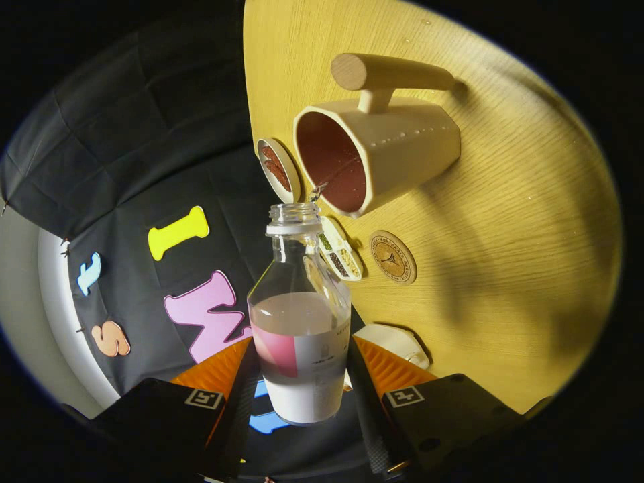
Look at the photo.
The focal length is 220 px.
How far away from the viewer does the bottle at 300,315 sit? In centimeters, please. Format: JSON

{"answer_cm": 10.1}

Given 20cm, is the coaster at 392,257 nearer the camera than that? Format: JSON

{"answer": false}

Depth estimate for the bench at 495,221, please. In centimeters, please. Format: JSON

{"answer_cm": 15.0}

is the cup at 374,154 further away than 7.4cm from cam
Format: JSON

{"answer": true}

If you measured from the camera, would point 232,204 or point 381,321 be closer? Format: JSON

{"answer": "point 381,321"}

